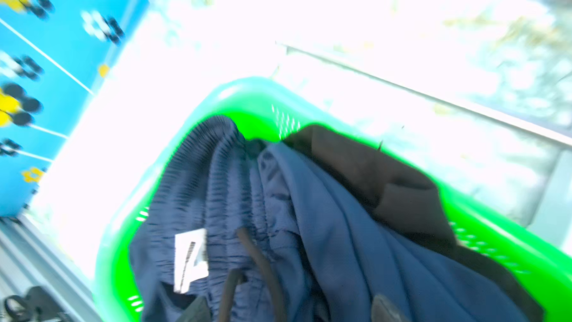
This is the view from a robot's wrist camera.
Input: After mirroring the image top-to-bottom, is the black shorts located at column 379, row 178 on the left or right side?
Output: Right.
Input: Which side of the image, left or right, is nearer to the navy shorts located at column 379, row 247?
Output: Right.
